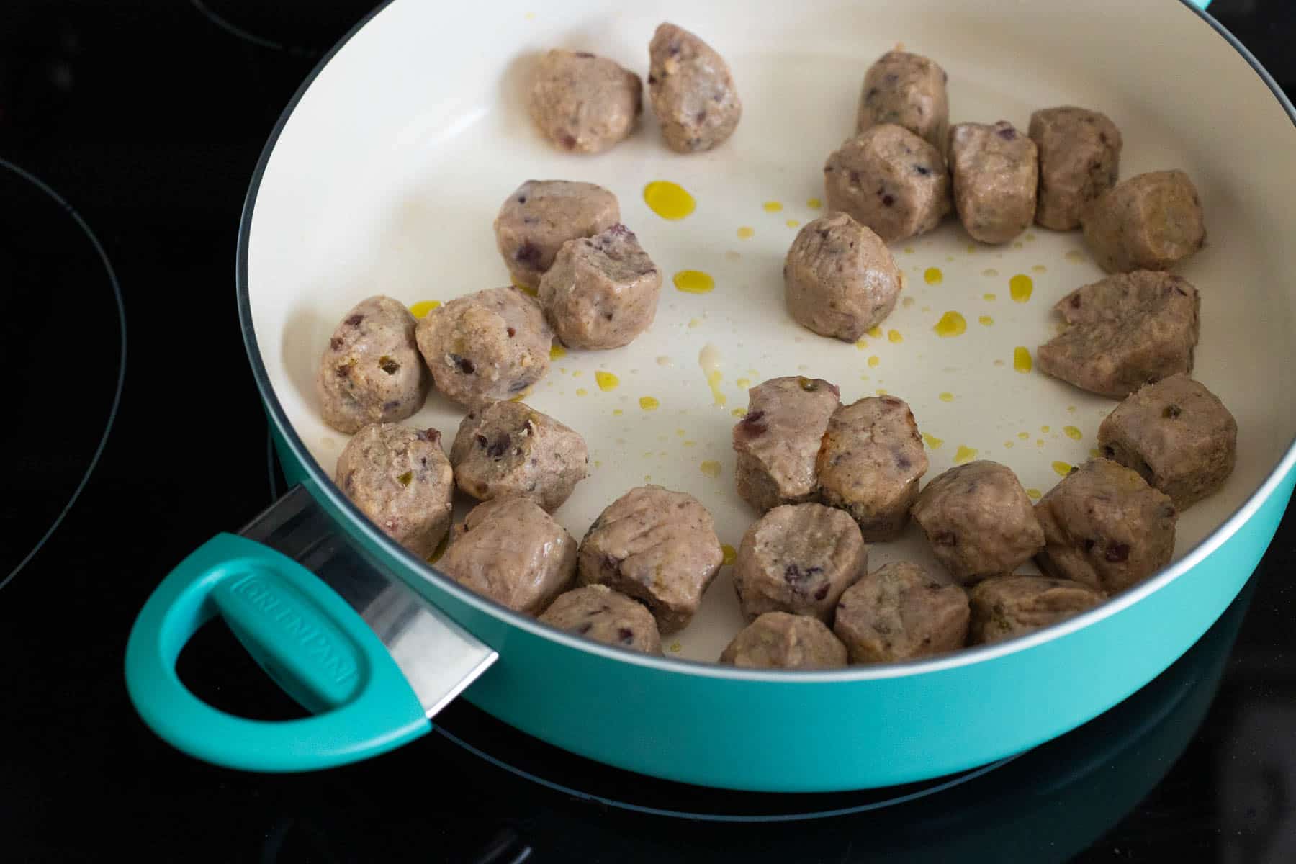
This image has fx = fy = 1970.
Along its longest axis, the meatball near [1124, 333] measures 0.044 meters.
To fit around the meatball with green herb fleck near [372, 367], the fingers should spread 0.028 meters.
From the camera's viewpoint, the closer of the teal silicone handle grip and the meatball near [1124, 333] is the teal silicone handle grip.
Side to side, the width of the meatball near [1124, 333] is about 0.028 meters.
